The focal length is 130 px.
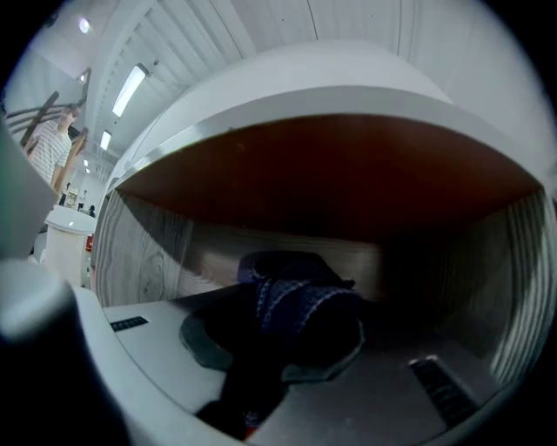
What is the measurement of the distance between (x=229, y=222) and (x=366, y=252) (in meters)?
0.165

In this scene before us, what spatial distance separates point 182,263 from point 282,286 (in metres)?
0.206

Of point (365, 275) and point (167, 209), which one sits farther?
point (167, 209)

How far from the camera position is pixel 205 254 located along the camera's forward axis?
19.0cm

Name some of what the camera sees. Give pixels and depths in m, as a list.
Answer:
- cloth [290, 286]: 0.081 m

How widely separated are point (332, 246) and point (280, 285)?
7.8 centimetres

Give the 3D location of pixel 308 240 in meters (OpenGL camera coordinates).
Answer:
(0.036, -0.024, -0.146)

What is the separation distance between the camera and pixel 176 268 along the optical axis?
7.29 inches

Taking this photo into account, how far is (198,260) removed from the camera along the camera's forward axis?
192mm

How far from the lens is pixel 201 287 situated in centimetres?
17.6

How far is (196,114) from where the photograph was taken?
0.434 meters

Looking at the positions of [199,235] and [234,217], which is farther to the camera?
[199,235]

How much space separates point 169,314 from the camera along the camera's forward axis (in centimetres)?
4.5

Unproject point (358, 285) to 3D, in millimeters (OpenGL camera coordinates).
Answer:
(83, -68, -115)

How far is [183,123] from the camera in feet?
1.514

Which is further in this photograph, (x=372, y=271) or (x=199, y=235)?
(x=199, y=235)

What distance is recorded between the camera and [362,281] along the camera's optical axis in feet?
0.374

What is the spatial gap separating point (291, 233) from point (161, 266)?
206 millimetres
